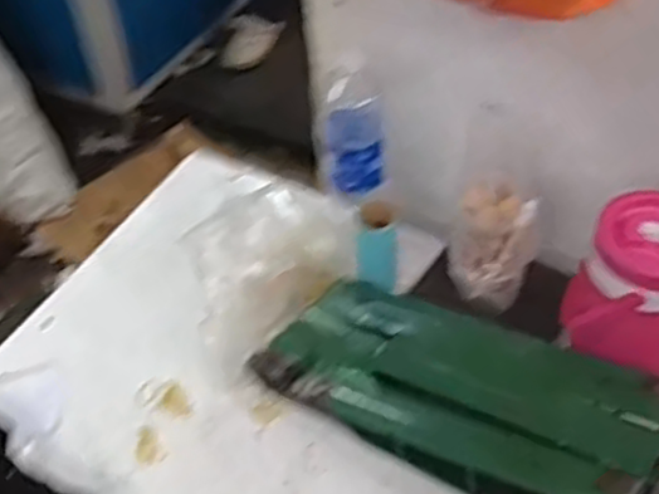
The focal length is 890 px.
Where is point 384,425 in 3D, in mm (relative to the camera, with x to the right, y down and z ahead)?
(65, 212, 1049)

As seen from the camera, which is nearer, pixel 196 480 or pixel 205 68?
pixel 196 480

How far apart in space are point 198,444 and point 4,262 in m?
1.471

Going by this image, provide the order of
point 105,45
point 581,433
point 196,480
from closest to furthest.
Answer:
point 581,433, point 196,480, point 105,45

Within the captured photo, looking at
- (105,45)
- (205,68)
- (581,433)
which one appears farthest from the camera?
(205,68)

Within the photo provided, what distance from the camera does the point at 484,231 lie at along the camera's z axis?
3.788ft

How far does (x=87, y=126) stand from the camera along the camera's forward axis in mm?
2739

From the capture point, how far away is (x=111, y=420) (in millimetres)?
1117

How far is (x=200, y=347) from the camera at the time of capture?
1203 mm

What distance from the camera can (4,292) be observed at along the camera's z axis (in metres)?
2.308

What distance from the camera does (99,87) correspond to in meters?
2.637

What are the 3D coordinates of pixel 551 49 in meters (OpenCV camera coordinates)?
(0.286, -0.254, 1.145)

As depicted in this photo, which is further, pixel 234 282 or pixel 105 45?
pixel 105 45

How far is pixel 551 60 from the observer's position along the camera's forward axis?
45.58 inches

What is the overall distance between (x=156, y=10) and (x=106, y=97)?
0.295m

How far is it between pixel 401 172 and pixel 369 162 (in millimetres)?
227

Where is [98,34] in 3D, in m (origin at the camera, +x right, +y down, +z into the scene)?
(-0.649, -0.597, 2.544)

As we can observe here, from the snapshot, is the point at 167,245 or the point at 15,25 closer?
the point at 167,245

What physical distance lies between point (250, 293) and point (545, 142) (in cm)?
47.7

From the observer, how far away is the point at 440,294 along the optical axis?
125.1 cm

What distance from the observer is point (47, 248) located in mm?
2415

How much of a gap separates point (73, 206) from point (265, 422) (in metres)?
1.629

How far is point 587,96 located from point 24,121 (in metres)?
1.591
